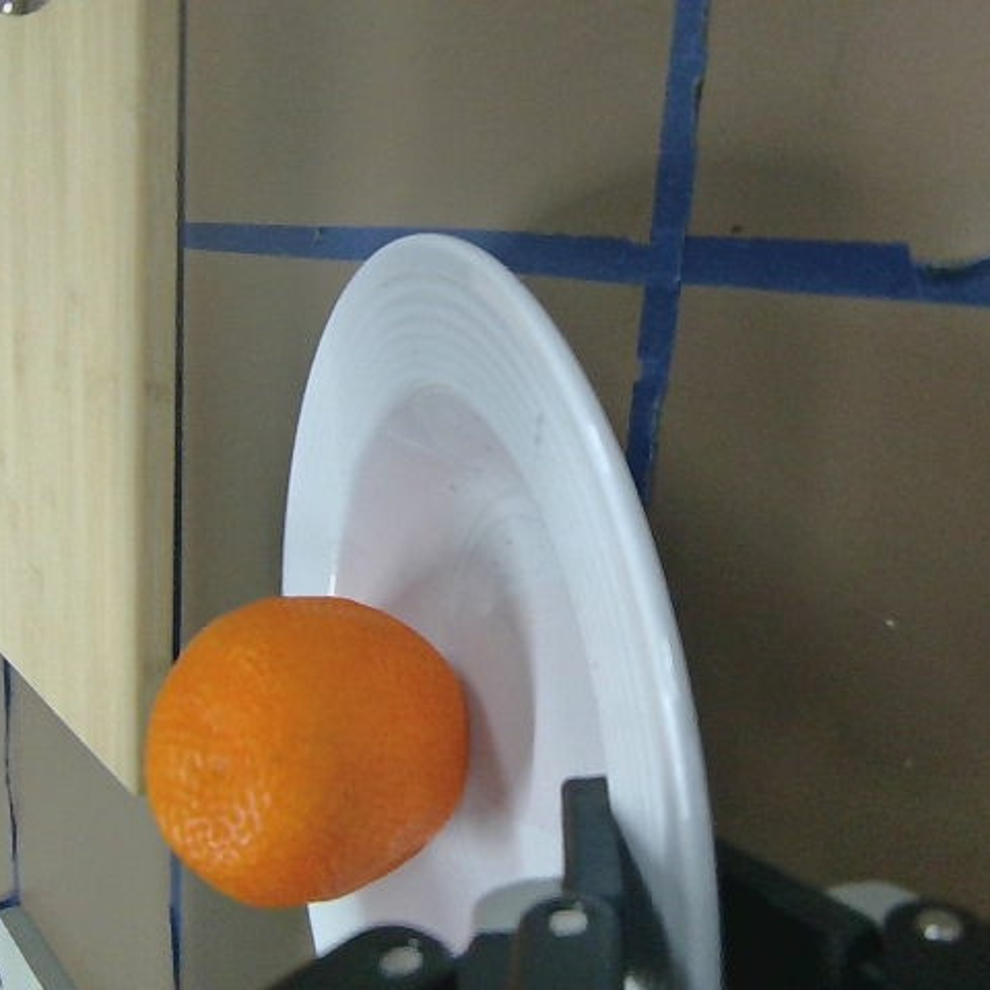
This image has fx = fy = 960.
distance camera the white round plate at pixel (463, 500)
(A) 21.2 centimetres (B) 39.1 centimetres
A
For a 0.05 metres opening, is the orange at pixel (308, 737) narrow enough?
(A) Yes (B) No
B
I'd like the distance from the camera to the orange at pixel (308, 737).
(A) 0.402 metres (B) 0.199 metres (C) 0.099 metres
B
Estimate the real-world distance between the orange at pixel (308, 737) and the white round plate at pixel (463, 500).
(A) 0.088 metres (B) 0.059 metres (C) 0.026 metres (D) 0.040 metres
B
